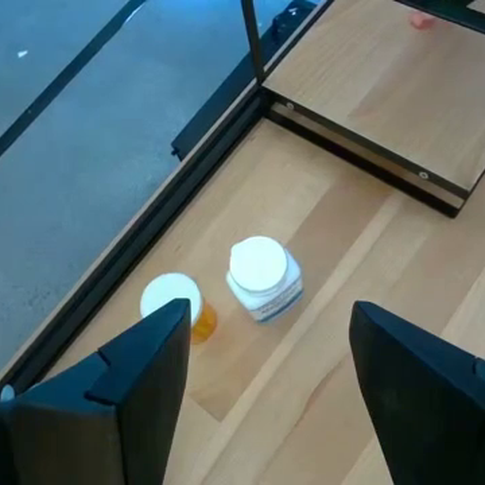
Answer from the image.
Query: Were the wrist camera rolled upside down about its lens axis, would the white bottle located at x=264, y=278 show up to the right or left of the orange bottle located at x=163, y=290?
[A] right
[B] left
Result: B
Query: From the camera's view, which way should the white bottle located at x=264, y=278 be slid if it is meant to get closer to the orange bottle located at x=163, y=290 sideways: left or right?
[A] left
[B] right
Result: A
